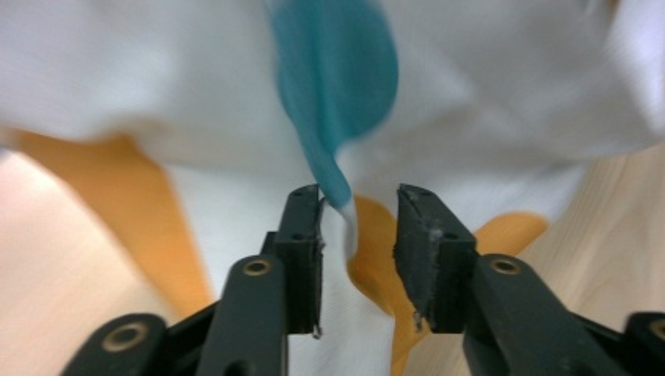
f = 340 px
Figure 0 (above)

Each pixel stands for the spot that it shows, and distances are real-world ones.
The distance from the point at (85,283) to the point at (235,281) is 245 mm.
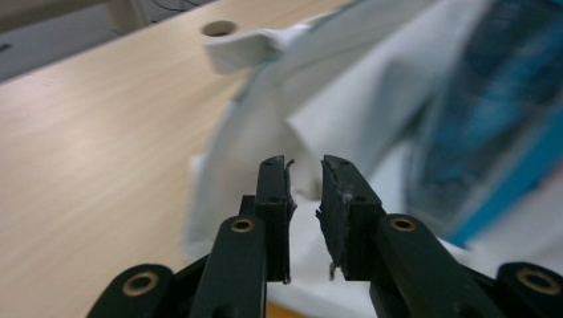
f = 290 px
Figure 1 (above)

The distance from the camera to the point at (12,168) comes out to 238 mm.
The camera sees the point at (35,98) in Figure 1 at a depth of 304 mm.
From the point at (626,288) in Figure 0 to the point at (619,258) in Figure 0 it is 16 mm.
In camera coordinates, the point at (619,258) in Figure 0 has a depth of 178 mm.
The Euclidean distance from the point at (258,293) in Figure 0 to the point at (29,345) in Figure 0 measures 257 mm.
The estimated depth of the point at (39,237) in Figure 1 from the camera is 196 mm.
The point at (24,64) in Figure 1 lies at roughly 1736 mm from the camera.
